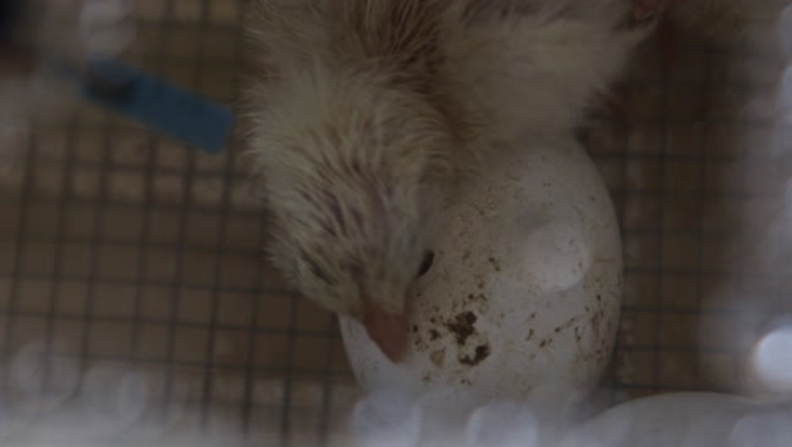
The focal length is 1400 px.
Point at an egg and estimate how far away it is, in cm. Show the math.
Position in the image: (510, 286)
Endpoints: (432, 395), (594, 168)
Span in pixels = √((594 - 432)² + (395 - 168)²) = 279 px
Physical span ≈ 4.6 cm
Distance = focal length · physical span / span in pixels = 1400 · 4.6 / 279 = 23.1 cm
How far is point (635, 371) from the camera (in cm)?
29.4
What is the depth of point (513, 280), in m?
0.23
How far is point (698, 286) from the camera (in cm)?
29.7
